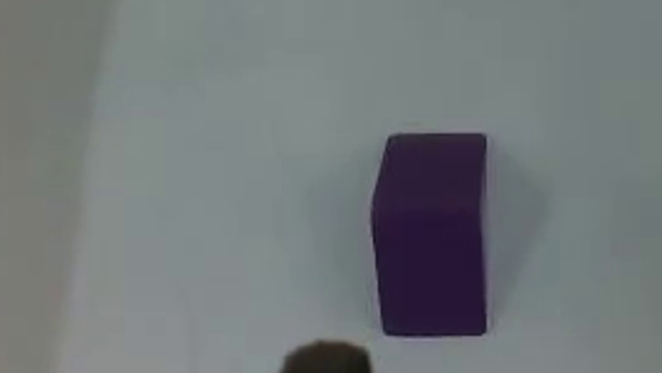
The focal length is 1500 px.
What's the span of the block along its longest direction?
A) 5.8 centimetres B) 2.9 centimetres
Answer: A) 5.8 centimetres
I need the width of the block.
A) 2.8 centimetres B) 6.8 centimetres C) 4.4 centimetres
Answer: A) 2.8 centimetres
